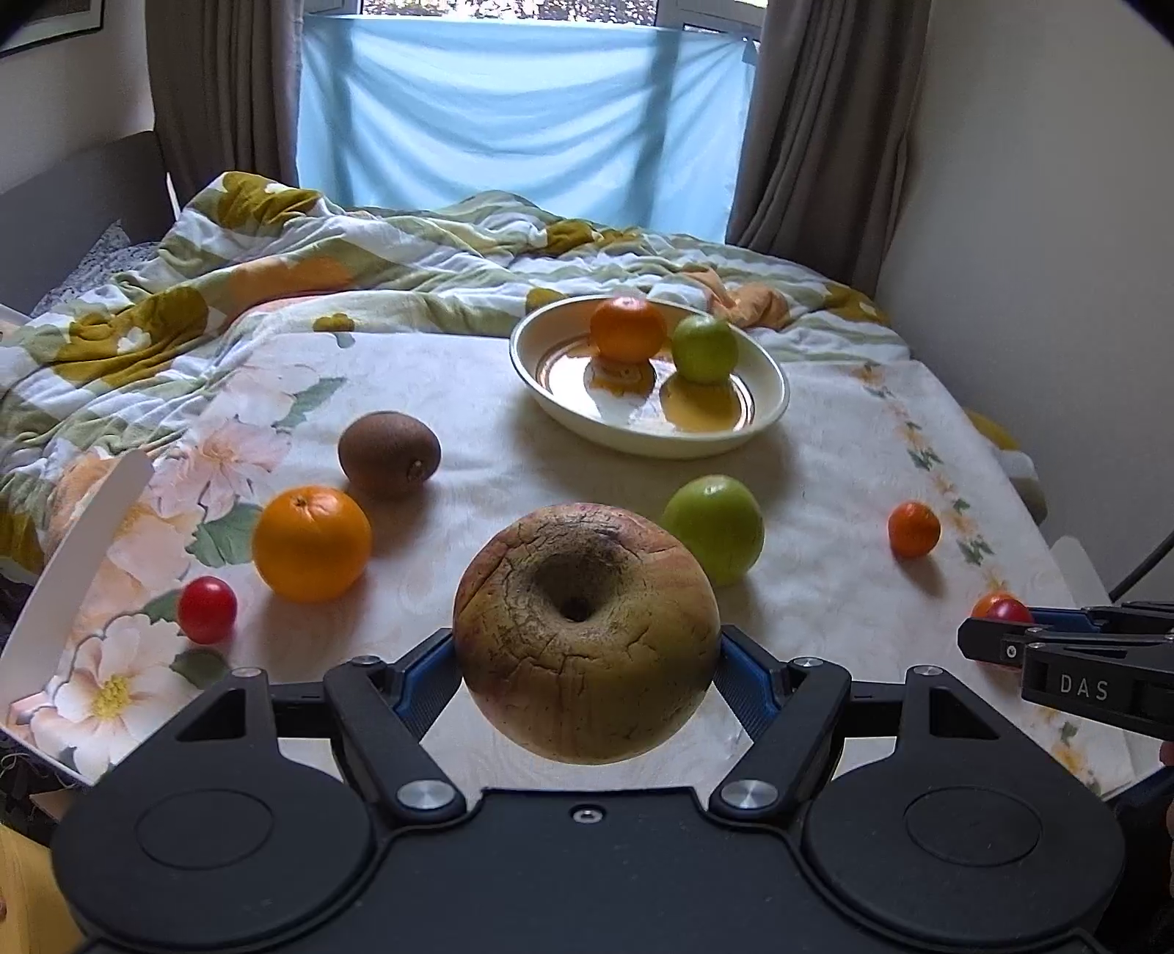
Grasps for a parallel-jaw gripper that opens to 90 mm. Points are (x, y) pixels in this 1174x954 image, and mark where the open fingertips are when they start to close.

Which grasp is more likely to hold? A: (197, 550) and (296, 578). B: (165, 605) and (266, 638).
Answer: B

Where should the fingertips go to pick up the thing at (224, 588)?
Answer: [[175, 593], [263, 644]]

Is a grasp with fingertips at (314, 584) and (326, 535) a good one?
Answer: No

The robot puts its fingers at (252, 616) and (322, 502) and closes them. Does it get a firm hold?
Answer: Yes

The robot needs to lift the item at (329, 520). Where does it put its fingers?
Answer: [[244, 590], [391, 528]]

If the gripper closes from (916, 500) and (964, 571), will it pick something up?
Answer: No

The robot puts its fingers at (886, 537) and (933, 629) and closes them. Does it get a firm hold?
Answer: No

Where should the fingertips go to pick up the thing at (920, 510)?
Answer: [[881, 500], [933, 580]]

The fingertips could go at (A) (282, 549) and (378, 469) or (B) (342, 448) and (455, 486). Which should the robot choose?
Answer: B

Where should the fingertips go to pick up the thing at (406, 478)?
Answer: [[326, 485], [459, 458]]

